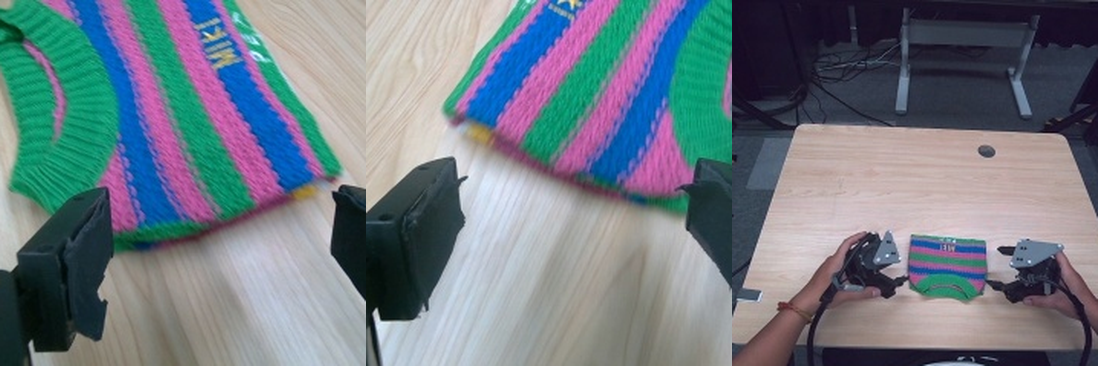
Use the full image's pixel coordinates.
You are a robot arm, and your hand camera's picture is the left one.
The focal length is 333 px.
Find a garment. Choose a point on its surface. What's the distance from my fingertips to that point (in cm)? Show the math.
Where the fingertips would meet: at (221, 202), depth ≈ 11.2 cm
Garment: at (177, 115), depth ≈ 15.2 cm
Forward = object depth - fingertip depth = 15.2 - 11.2 = 4.0 cm
Right of the fingertips ≈ -1.7 cm
Down from the fingertips ≈ -3.7 cm
Total distance = √(forward² + right² + down²) = √(4.0² + (-1.7)² + (-3.7)²) = 5.7 cm
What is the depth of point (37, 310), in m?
0.065
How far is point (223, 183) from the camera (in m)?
0.139
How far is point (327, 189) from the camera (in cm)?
16.9
